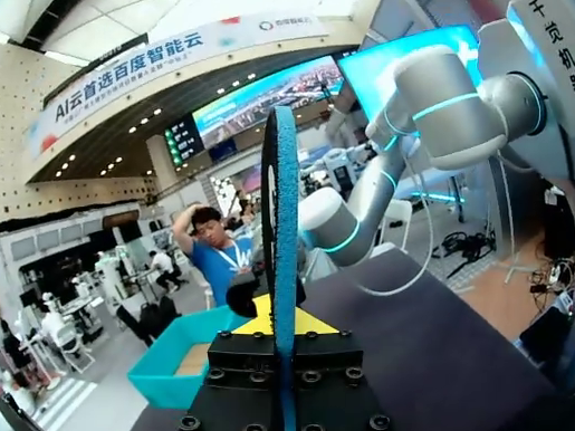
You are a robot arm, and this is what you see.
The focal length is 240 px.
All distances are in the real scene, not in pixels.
A straight line from pixel (400, 388) to pixel (150, 281) would be 566.6 cm long.
Weighing pixel (381, 182) against pixel (127, 157) for camera distance, the nearer is pixel (381, 182).
Going straight from pixel (127, 157) to pixel (121, 260) covers 356.6 cm.
Of pixel (377, 257) and pixel (400, 388), the shallower in depth is pixel (400, 388).
As far as I can tell, pixel (150, 281) is 468.8 cm from the camera.
